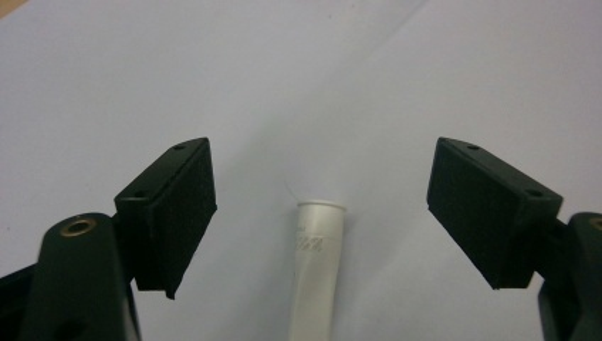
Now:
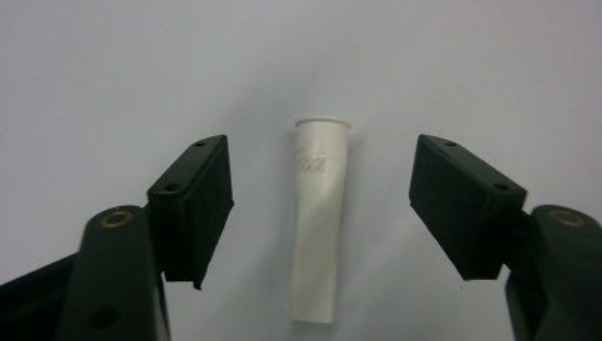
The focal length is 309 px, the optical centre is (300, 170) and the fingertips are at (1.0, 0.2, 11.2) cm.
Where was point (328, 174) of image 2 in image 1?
[325, 252]
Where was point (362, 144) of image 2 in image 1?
[357, 223]
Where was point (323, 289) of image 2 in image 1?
out of view
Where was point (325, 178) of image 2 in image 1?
[322, 256]
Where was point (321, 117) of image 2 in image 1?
[320, 201]
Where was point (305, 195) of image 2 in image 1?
[303, 270]
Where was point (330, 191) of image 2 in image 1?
[326, 267]
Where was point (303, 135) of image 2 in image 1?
[303, 216]
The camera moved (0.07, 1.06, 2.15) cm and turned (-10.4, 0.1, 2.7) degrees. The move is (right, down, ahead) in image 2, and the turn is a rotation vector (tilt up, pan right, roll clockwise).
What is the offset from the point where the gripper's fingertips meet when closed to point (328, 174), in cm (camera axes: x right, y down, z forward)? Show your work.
Same point in image 1: (325, 252)
Lens distortion: small
With the camera's turn undone = (325, 252) rotated by (10.4, -0.1, -2.7) degrees = (326, 193)
Shift in y = 193 - 174 = 19 px
Pixels from centre = 193 - 170 = 23 px
Depth = (focal length * move down - pixels from centre * move ahead) / shift = (309 * 1.06 - 23 * 2.15) / 19 = (327.54 - 49.45) / 19 = 278.09 / 19 = 14.6 cm
Right of the camera = (x - centre x) * depth / focal length = (328 - 300) * 14.6 / 309 = 1.3 cm
Down from the camera = (y - centre y) * depth / focal length = (174 - 170) * 14.6 / 309 = 0.2 cm
From the fingertips = (right, down, depth) - fingertips = (1.3, 0.2, 14.6) - (1.0, 0.2, 11.2) = (0.3, 0.0, 3.4) cm
Between the fingers? no
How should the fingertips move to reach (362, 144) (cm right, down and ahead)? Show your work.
Same point in image 1: (357, 223)
Lens distortion: small
With the camera's turn undone = (357, 223) rotated by (10.4, -0.1, -2.7) degrees = (357, 164)
Shift in y = 164 - 144 = 20 px
Pixels from centre = 164 - 170 = -6 px
Depth = (focal length * move down - pixels from centre * move ahead) / shift = (309 * 1.06 - (-6) * 2.15) / 20 = (327.54 - (-12.9)) / 20 = 340.44 / 20 = 17.0 cm
Right of the camera = (x - centre x) * depth / focal length = (362 - 300) * 17.0 / 309 = 3.4 cm
Down from the camera = (y - centre y) * depth / focal length = (144 - 170) * 17.0 / 309 = -1.4 cm
From the fingertips = (right, down, depth) - fingertips = (3.4, -1.4, 17.0) - (1.0, 0.2, 11.2) = (2.4, -1.6, 5.8) cm
Between the fingers? no
